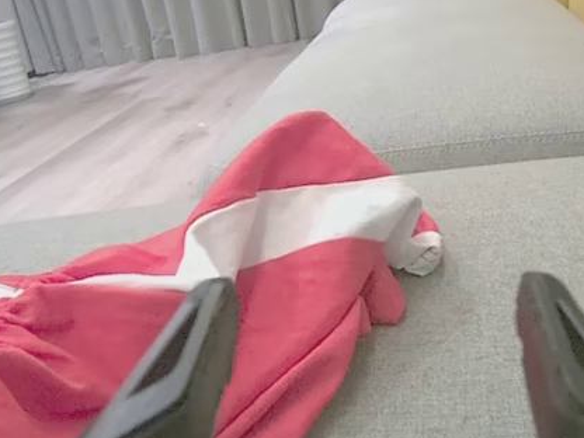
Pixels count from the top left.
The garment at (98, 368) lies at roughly twenty-four centimetres from the camera.
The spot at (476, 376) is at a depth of twenty-seven centimetres.
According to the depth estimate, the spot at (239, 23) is four hundred five centimetres from the camera.
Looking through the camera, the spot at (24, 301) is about twenty-four centimetres away.
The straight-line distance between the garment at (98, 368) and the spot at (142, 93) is three hundred seventeen centimetres.
